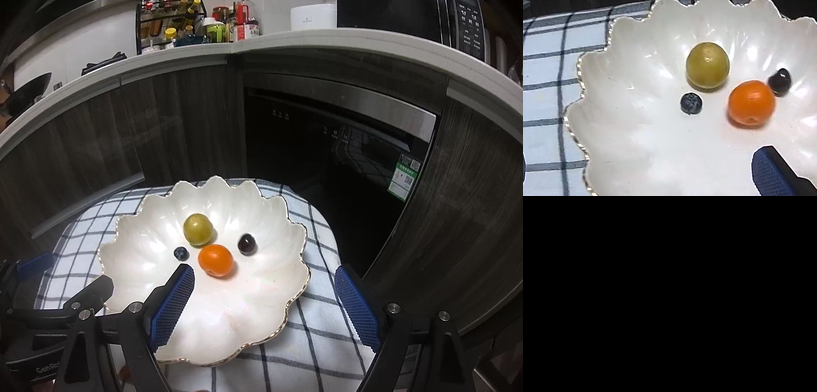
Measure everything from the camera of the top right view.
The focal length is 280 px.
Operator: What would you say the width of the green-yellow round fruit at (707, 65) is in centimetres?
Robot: 4.7
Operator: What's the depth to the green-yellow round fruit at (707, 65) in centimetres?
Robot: 27.8
